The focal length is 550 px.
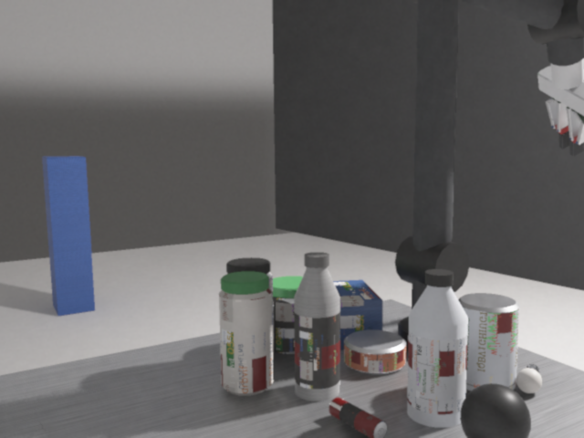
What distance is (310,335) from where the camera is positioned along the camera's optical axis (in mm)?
641

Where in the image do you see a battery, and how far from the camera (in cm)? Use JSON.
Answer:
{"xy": [358, 418], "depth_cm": 57.3}

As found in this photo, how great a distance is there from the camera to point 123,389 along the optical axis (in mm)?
697

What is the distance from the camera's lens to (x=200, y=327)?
2888mm

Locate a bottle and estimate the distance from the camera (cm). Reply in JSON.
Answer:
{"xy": [437, 354], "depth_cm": 57.2}

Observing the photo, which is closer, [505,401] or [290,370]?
[505,401]

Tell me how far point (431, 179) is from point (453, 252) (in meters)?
0.11

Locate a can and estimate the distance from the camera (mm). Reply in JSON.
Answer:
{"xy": [374, 352], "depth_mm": 712}

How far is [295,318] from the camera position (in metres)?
0.66

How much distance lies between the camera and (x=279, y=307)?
0.79m

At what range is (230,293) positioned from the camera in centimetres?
65.4

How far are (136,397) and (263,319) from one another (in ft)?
0.59

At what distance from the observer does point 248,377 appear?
2.166 ft

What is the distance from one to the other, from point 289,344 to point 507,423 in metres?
0.35

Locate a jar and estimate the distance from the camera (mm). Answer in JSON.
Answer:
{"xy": [245, 333], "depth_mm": 653}

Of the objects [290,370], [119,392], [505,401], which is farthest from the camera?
[290,370]

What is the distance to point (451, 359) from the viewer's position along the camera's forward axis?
572 mm

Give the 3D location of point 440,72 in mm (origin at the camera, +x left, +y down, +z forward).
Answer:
(-201, -199, 735)

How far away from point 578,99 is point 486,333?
44.9cm

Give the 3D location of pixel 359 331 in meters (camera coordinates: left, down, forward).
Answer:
(-0.098, 0.162, 0.783)
